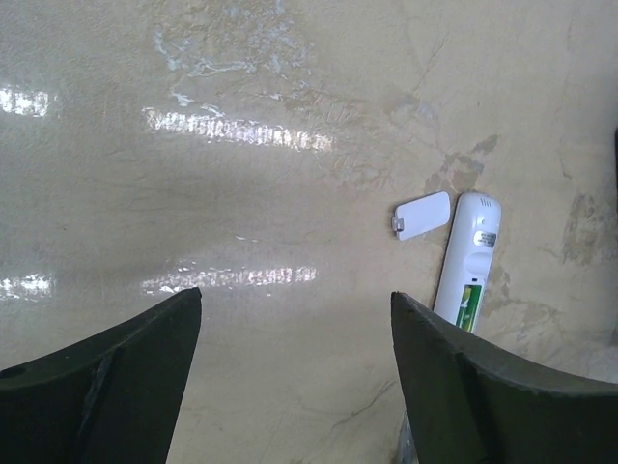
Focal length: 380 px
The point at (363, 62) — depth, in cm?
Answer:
approximately 24.8 cm
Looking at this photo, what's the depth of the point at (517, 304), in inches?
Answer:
approximately 15.1 in
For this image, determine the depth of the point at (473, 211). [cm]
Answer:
approximately 30.2 cm
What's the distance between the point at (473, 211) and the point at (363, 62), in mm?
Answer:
approximately 145 mm
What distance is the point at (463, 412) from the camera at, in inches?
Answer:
approximately 3.0 in
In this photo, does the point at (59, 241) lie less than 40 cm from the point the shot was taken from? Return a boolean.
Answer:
true
